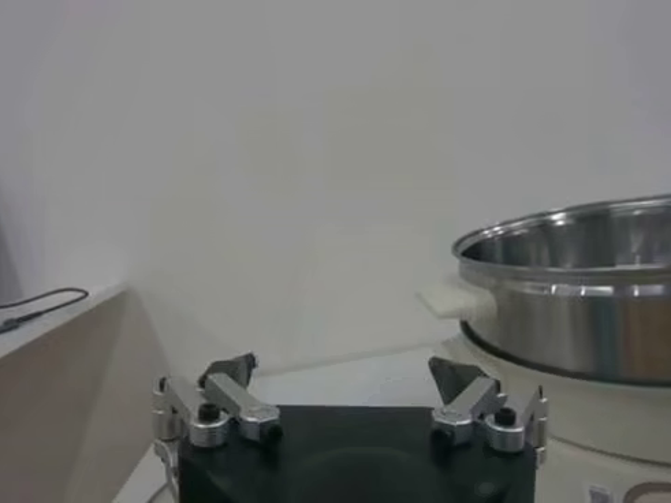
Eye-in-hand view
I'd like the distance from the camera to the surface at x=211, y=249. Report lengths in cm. 72.5 centimeters
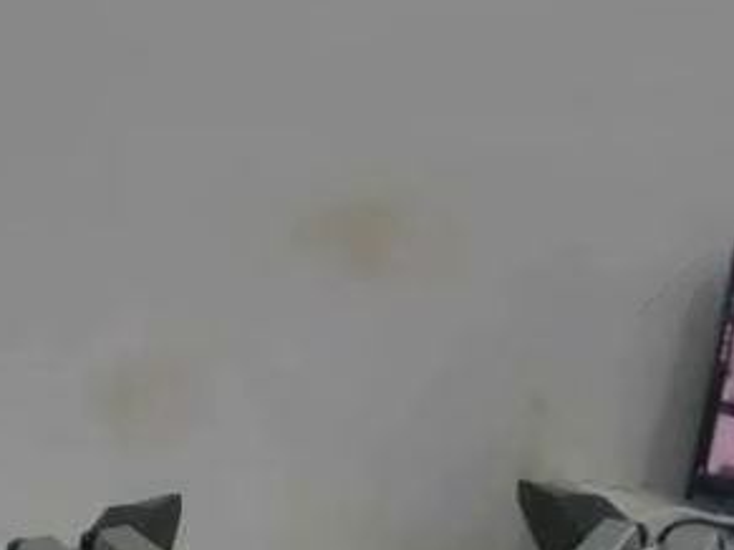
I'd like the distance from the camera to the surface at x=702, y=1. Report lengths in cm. 81.1 centimeters
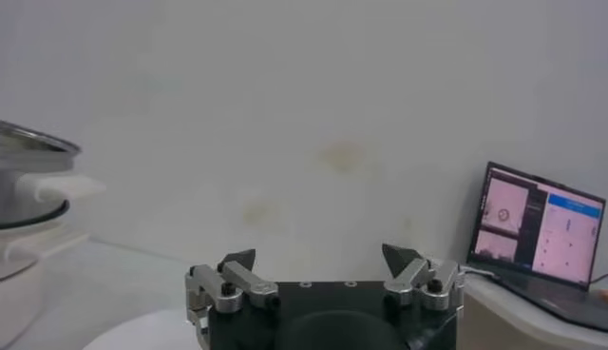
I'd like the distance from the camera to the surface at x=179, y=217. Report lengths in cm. 67.7 centimeters
